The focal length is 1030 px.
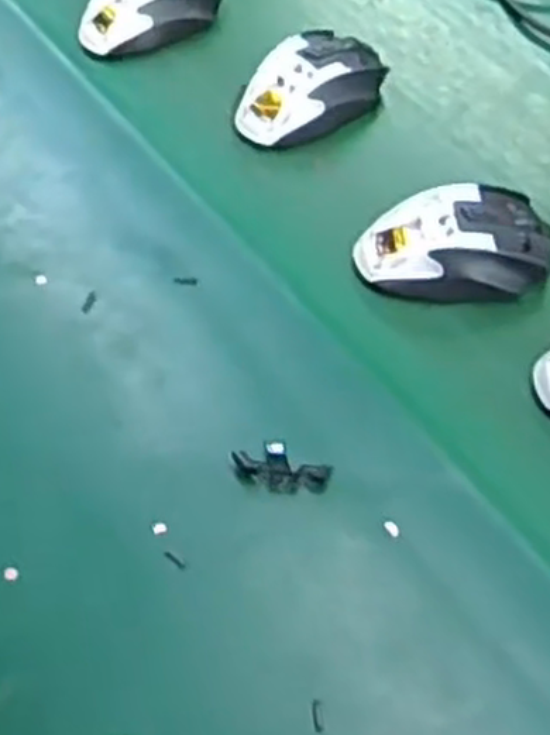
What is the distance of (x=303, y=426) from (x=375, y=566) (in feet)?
0.286

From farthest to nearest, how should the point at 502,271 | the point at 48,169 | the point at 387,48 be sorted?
the point at 387,48 > the point at 48,169 > the point at 502,271

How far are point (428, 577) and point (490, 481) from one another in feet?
0.207

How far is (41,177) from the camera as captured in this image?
0.703 m

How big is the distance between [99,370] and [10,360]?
0.181 feet

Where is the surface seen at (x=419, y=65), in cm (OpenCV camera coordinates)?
(10.4, -22.0, 76.1)

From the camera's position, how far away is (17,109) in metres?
0.744

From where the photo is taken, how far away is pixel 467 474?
0.557m

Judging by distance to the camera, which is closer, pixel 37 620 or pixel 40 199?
pixel 37 620

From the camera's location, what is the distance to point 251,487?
0.552m

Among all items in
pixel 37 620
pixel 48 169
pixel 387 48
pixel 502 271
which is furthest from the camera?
pixel 387 48

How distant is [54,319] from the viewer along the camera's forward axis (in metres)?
0.621

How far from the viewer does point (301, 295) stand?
627mm

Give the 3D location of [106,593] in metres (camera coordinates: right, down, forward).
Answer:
(-0.086, 0.115, 0.519)

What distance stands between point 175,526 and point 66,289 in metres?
0.181

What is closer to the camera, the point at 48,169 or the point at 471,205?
the point at 471,205

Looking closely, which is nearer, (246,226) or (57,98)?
(246,226)

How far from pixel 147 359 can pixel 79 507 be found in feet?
0.333

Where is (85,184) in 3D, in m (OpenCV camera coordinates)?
(-0.130, -0.126, 0.696)

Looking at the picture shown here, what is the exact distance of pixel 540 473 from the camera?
55.8 centimetres

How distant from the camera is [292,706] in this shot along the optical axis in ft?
1.595

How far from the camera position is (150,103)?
29.23 inches

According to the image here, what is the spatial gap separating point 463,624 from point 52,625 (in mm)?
203
